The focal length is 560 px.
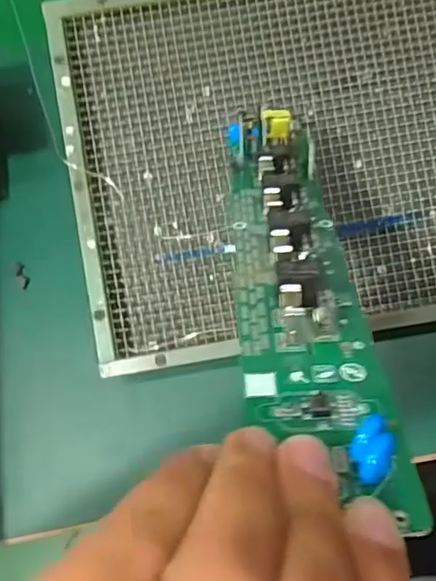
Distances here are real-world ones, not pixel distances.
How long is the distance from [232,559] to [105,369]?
27.3cm

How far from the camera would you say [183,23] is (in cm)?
36.6

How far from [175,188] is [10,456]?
212 millimetres

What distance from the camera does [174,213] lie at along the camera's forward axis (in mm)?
372

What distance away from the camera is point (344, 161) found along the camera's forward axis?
1.193 feet

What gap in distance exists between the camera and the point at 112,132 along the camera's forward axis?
0.37 metres

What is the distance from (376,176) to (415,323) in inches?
3.93

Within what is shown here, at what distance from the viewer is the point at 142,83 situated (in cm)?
37.0

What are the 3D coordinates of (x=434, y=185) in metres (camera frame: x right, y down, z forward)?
(0.144, -0.069, 0.358)

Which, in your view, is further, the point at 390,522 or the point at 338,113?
the point at 338,113

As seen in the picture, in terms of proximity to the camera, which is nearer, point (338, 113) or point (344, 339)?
point (344, 339)

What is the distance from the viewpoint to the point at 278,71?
36.3 centimetres

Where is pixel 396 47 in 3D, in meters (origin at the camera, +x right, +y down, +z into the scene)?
(0.120, -0.164, 0.356)

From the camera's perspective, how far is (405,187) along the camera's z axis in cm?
36.0

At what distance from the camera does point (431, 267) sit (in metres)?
0.36

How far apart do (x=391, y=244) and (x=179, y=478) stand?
0.27m

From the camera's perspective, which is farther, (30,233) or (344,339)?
(30,233)

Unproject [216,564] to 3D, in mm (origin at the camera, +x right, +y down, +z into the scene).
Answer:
(0, 51, 111)

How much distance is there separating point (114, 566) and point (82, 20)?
0.35 metres

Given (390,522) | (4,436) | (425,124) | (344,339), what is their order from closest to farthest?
(390,522) < (344,339) < (425,124) < (4,436)

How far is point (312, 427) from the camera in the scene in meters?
0.17

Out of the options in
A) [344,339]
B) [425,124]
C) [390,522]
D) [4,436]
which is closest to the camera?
[390,522]

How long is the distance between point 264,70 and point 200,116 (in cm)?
5.3
